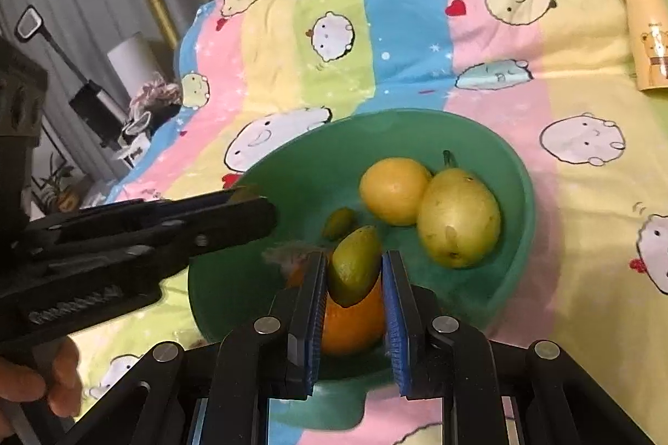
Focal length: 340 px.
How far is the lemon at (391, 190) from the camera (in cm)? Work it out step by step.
Real size ≈ 4.9 cm
Opposite edges: (381, 219), (403, 157)
Size in the image = √((403 - 381)² + (219 - 157)²) = 66 px
Distance = focal length · real size / size in the image = 340 · 4.9 / 66 = 25.2 cm
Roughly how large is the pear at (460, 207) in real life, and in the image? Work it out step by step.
Real size ≈ 5.3 cm
Opposite edges: (424, 247), (483, 184)
Size in the image = √((483 - 424)² + (247 - 184)²) = 86 px
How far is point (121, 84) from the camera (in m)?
1.263
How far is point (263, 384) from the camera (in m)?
0.063
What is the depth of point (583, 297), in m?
0.159
